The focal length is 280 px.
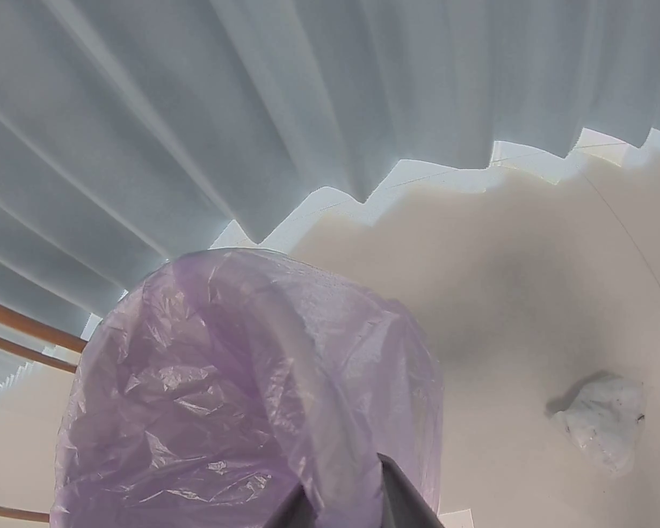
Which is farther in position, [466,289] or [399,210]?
[399,210]

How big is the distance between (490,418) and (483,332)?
0.12 meters

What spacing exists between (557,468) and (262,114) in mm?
653

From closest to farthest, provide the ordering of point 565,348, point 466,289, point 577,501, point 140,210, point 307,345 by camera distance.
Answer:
point 307,345 < point 577,501 < point 565,348 < point 466,289 < point 140,210

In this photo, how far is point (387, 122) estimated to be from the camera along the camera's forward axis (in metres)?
0.47

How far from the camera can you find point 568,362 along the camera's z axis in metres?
0.27

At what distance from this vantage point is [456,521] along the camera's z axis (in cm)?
21.4

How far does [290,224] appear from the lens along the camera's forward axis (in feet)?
1.98

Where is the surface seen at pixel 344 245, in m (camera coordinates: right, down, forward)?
(0.026, -0.034, 0.517)

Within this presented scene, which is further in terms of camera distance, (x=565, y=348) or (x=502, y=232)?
(x=502, y=232)

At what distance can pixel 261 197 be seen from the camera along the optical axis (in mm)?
511

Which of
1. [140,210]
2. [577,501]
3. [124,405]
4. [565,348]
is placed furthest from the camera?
[140,210]

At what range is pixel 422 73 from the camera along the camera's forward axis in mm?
381

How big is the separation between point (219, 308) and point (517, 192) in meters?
0.54

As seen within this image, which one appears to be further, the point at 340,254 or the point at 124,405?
the point at 340,254

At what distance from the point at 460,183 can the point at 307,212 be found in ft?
1.03

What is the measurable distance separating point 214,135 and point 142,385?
1.225ft

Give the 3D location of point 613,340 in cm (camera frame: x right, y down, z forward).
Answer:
(38.3, 8.2, 25.4)

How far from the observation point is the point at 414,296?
40.6cm

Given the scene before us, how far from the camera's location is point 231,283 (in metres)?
0.09

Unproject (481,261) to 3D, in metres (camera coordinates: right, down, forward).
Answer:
(0.233, -0.011, 0.398)

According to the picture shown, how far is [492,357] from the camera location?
31.2cm

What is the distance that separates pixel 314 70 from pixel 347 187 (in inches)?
8.78
